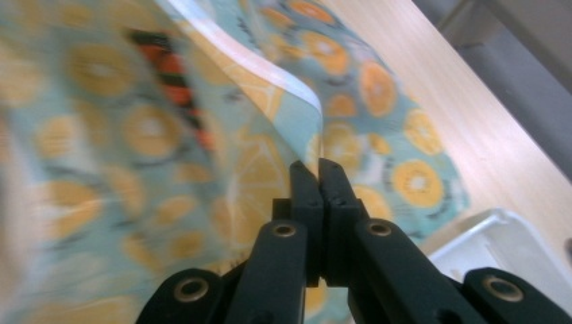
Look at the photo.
camera to point 495,110 distance pls
Answer in mm. -> 395 mm, roughly.
Range to point 468,137? Answer in mm. -> Estimated at 351 mm.
Is point 386,205 at a shallower depth than point 163,209? -> No
Tell me the distance from the viewpoint to point 428,122. Answer in mm. -> Depth: 307 mm.
How far is point 421,164 from point 468,137? Answer in mm. -> 118 mm
Report the depth value at point 378,115. Answer in mm. -> About 276 mm from the camera.
How far from the camera would you say point 421,164 is? Answer in mm. -> Its depth is about 281 mm.
